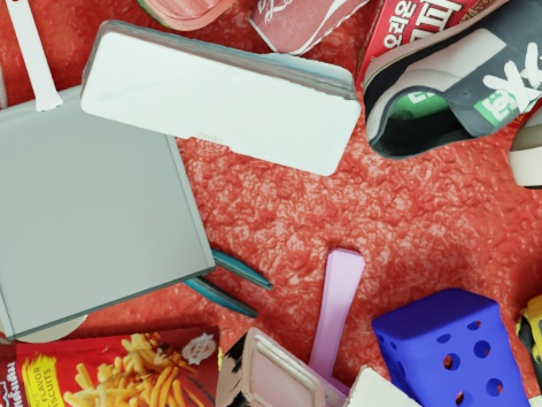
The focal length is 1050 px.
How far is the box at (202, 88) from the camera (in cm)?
76.1
